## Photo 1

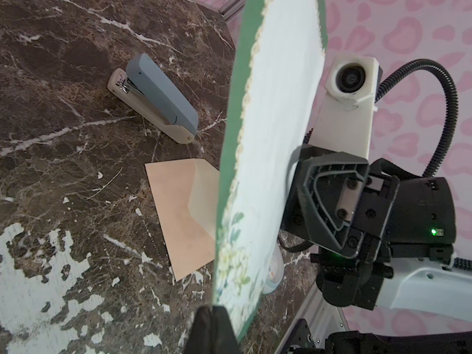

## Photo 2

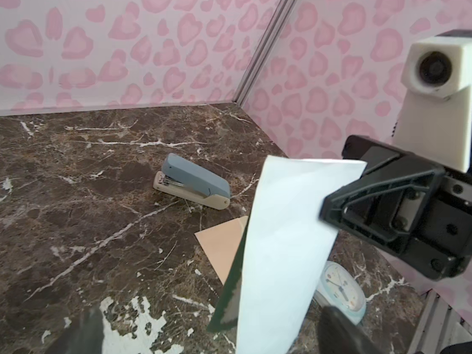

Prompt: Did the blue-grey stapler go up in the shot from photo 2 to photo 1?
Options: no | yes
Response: yes

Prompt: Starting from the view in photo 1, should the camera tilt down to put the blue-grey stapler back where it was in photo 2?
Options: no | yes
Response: no

